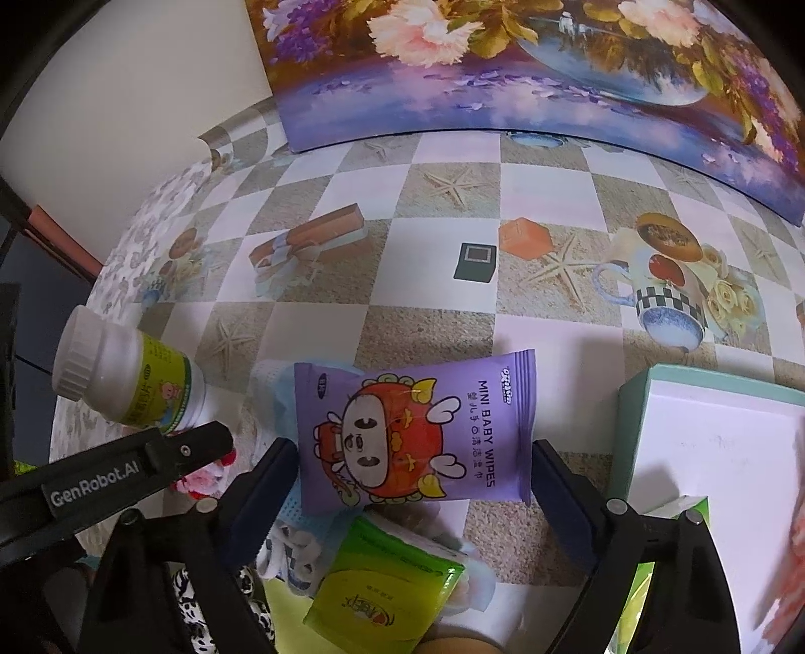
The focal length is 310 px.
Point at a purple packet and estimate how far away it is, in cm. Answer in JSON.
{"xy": [446, 430], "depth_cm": 10.6}
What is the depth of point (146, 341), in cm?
13.1
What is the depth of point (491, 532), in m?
0.11
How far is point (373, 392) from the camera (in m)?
0.11
